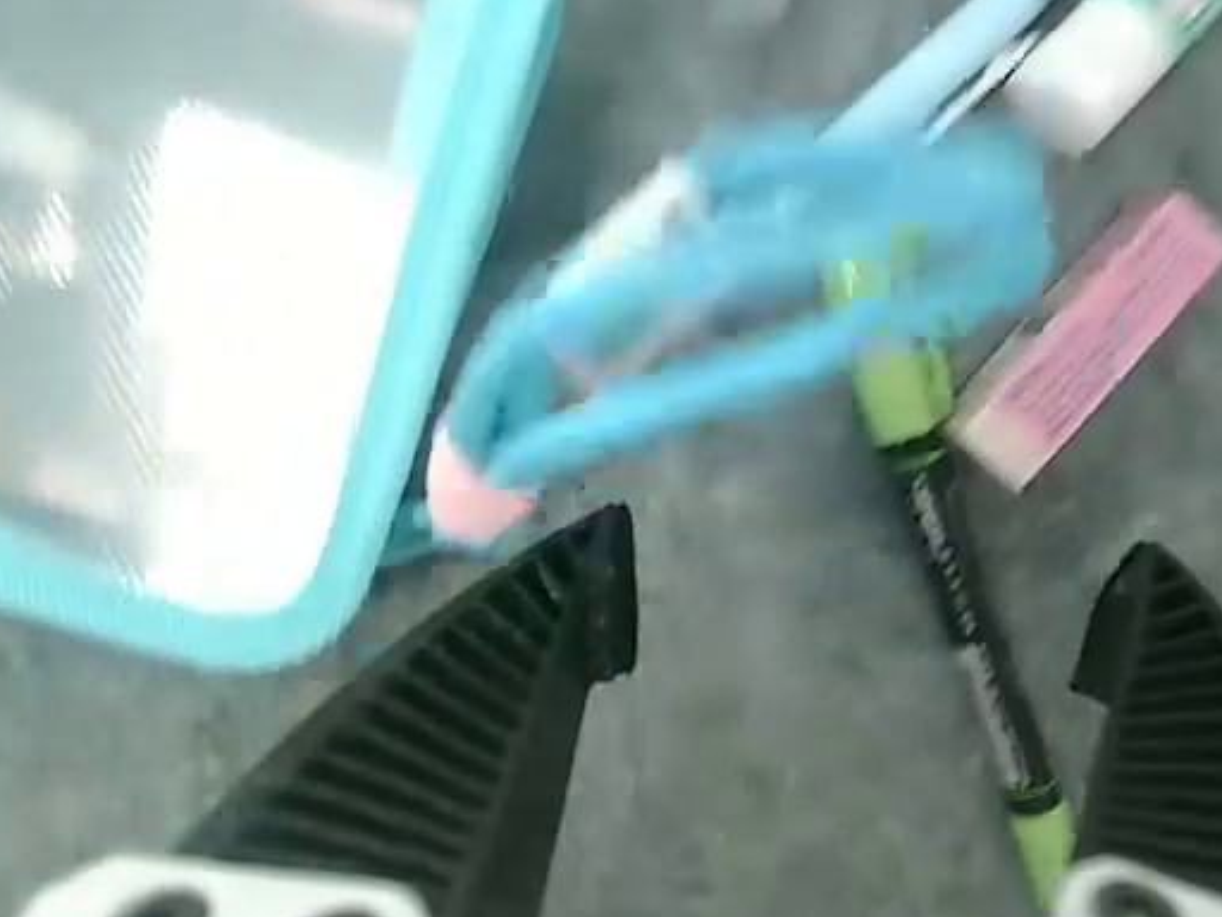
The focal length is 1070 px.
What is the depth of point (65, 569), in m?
0.180
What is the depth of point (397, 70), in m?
0.185
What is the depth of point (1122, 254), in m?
0.186
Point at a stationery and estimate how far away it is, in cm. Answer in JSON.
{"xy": [1094, 335], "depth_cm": 18.6}
